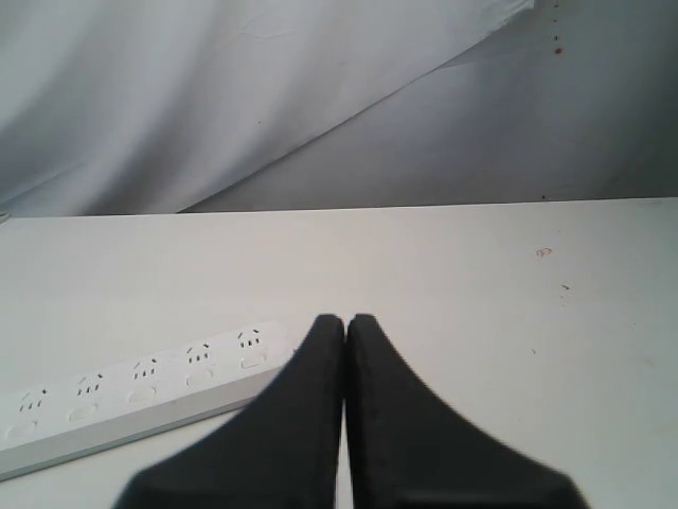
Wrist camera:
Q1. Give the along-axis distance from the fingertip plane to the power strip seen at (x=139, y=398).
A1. 9.0 inches.

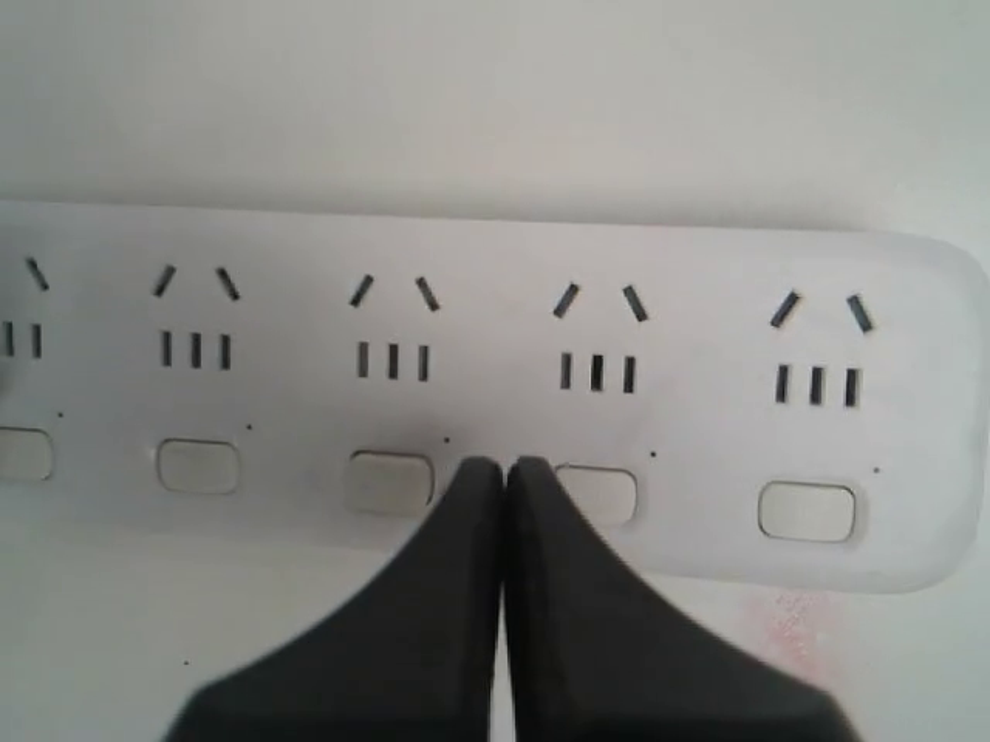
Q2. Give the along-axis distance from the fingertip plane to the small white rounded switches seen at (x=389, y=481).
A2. 1.6 inches.

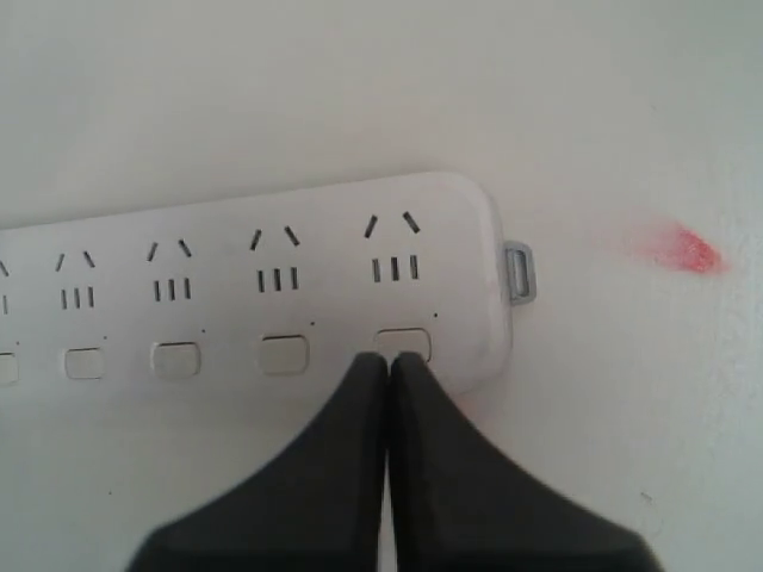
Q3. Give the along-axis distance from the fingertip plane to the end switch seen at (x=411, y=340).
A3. 2.5 inches.

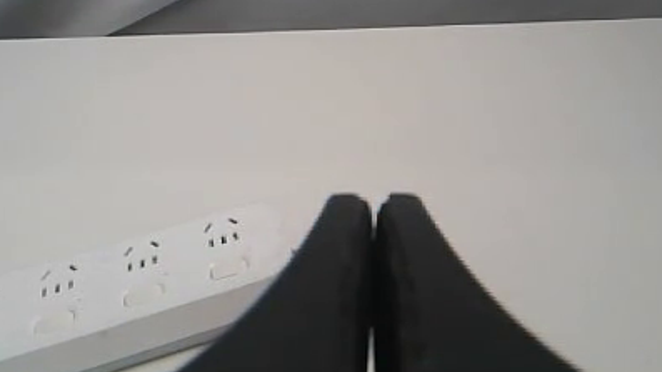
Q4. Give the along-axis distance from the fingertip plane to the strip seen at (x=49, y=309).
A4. 9.4 inches.

